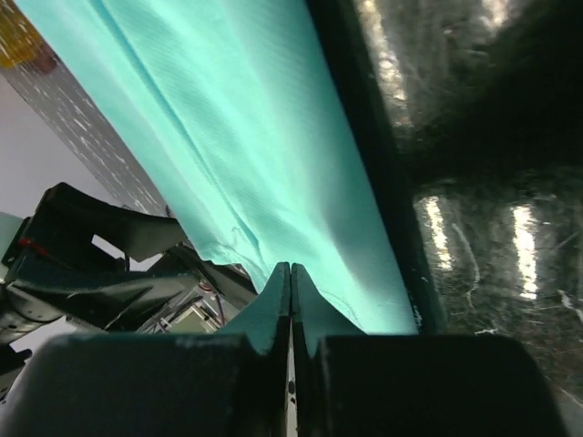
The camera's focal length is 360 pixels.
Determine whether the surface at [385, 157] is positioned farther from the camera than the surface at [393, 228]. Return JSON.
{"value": false}

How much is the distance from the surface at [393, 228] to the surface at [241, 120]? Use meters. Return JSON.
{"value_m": 0.070}

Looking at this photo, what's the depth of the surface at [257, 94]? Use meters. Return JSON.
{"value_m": 0.117}

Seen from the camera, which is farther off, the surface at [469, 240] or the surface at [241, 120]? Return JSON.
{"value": "surface at [241, 120]"}

